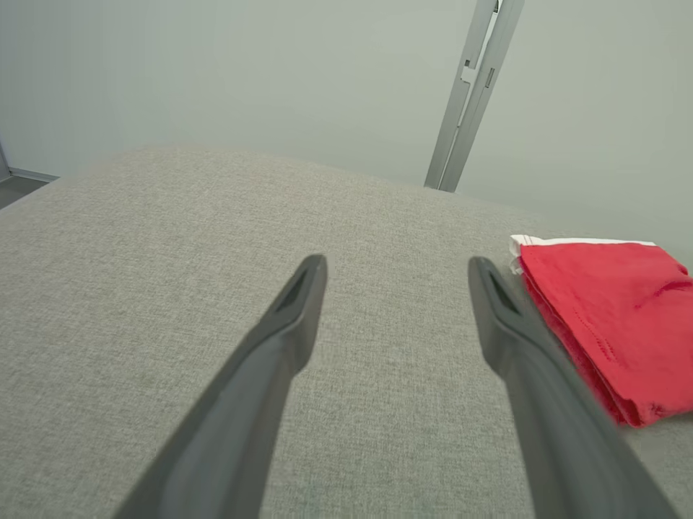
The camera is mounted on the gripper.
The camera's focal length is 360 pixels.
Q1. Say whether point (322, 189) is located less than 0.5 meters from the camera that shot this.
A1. Yes.

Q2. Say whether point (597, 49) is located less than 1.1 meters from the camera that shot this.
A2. Yes.

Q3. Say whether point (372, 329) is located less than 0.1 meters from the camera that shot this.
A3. No.

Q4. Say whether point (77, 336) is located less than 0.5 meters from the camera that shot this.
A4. Yes.

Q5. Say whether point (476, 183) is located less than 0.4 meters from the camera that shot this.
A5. No.

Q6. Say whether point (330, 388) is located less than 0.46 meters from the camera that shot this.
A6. Yes.

